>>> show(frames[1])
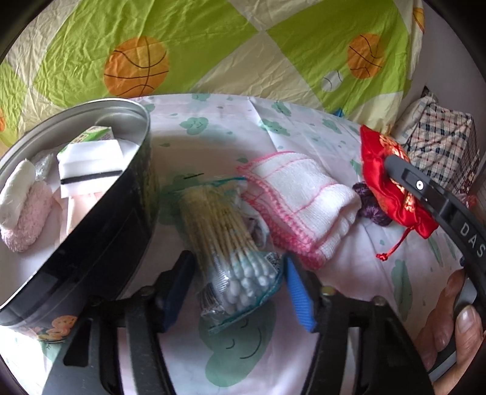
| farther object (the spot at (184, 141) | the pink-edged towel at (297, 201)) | the spot at (184, 141) |
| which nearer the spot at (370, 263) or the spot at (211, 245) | the spot at (211, 245) |
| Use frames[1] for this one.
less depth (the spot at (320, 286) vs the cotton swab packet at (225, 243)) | the spot at (320, 286) |
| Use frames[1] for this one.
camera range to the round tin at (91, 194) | 0.113m |
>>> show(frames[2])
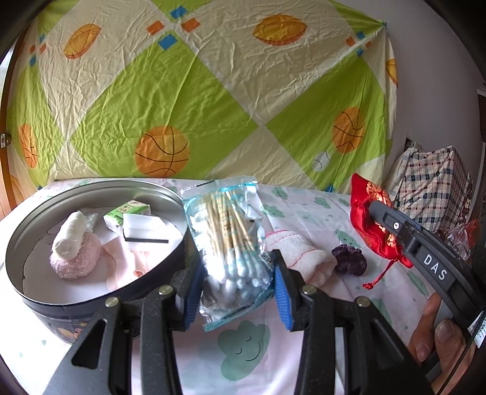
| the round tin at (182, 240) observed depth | 0.165m |
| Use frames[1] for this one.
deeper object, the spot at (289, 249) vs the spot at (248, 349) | the spot at (289, 249) |
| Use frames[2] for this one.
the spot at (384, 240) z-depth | 0.134m |
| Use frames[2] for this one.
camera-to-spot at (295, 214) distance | 0.386m |
